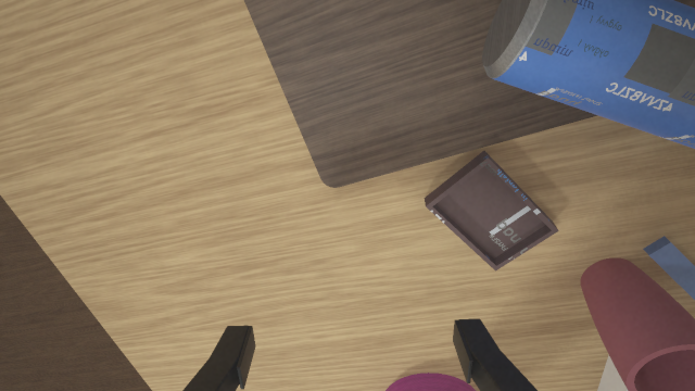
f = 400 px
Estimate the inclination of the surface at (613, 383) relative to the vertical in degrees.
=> 0°
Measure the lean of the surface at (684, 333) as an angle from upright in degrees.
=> 1°
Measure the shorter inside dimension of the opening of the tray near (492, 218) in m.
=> 0.042 m
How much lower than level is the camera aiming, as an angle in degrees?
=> 60°
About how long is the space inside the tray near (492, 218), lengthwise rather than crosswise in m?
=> 0.065 m
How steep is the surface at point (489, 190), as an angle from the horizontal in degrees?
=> 0°
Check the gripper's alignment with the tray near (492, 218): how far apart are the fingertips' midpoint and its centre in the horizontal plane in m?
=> 0.080 m
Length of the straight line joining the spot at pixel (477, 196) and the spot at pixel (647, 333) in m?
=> 0.114 m
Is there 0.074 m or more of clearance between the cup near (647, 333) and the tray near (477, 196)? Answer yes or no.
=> No
